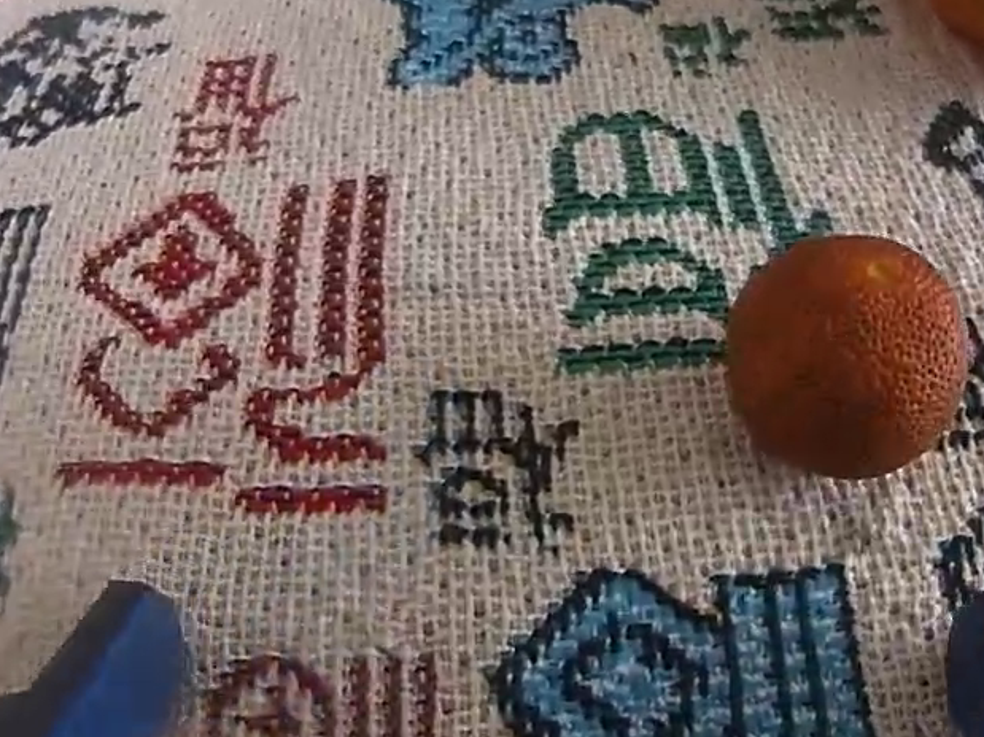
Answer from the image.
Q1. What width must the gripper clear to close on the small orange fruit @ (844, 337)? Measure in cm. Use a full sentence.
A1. The true width of the small orange fruit @ (844, 337) is 3.0 cm.

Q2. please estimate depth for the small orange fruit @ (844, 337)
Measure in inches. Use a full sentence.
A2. In camera coordinates, the small orange fruit @ (844, 337) has a depth of 4.4 in.

